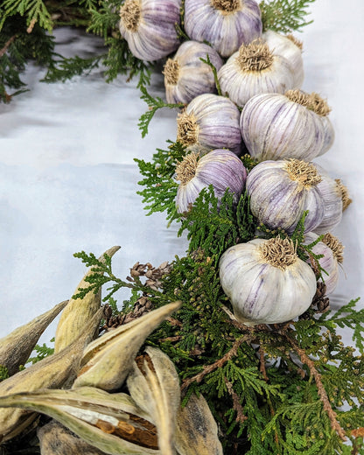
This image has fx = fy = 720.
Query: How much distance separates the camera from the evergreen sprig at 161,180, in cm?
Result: Depth: 51.9 cm.
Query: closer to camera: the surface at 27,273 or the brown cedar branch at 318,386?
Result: It's the brown cedar branch at 318,386.
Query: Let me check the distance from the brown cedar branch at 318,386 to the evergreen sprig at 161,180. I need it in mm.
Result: It's about 184 mm.
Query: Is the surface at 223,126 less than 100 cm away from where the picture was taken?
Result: yes
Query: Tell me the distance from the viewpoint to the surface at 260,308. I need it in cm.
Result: Close to 43.2 cm.
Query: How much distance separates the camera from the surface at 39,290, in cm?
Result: That's 55.7 cm.
